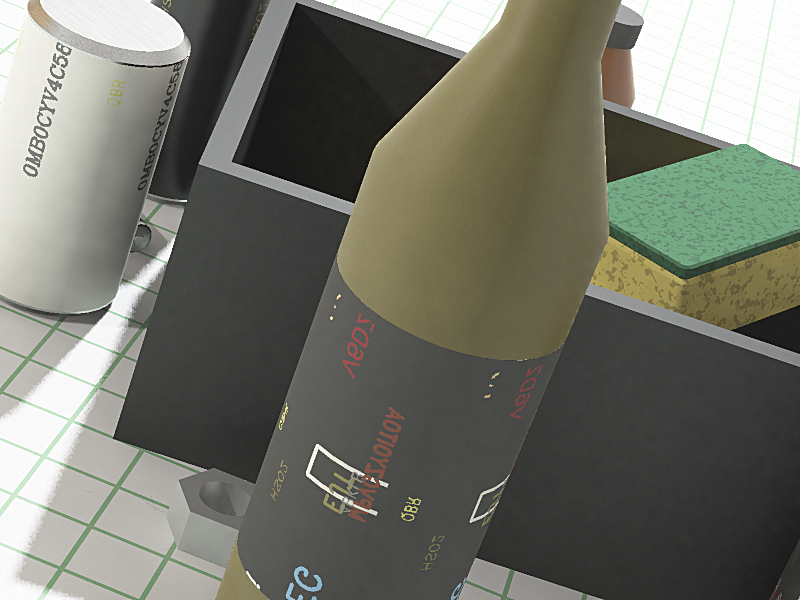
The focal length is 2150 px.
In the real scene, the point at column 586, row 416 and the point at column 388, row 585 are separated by 6 inches, point to point.
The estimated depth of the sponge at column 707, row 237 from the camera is 33 inches.
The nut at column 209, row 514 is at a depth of 30 inches.
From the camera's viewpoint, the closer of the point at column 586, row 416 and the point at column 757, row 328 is the point at column 586, row 416.
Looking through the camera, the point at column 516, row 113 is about 24 inches away.
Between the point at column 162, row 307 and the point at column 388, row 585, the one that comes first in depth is the point at column 388, row 585.
